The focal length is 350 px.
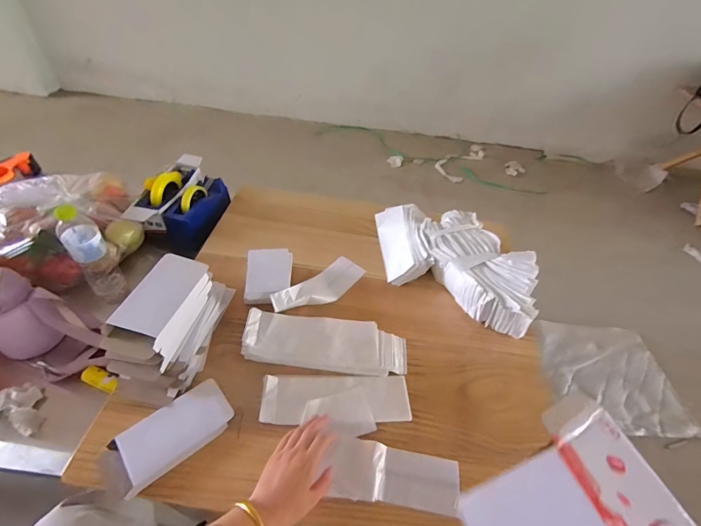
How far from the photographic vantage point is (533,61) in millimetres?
2146

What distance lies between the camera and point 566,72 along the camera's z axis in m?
2.104

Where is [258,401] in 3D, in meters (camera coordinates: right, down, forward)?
(-0.156, 0.236, 0.595)

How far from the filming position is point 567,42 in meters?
2.023

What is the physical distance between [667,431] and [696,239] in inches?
54.43

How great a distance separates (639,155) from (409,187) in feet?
5.049

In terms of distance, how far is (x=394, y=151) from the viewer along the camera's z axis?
229.5 cm

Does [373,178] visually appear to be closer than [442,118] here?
Yes

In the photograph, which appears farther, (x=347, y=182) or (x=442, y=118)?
(x=442, y=118)

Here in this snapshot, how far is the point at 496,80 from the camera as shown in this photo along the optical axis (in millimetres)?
2257

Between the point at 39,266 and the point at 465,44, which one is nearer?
the point at 39,266

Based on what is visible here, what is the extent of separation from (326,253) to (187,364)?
408 millimetres

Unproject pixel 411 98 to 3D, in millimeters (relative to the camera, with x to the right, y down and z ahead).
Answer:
(434, -1167, 2479)

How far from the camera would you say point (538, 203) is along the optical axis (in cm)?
201.1

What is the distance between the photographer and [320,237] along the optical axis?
0.885m

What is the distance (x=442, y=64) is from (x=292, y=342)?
233.2 cm

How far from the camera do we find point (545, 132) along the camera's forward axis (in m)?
2.345

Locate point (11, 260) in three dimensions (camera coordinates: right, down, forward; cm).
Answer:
(-77.1, -0.7, 79.4)

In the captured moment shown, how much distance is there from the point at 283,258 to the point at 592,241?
1799 millimetres

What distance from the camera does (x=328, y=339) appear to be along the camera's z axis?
674mm

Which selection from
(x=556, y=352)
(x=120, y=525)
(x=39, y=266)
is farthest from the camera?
(x=556, y=352)

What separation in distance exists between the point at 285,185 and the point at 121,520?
1.201m

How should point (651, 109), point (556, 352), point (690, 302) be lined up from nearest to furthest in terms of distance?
point (556, 352), point (690, 302), point (651, 109)
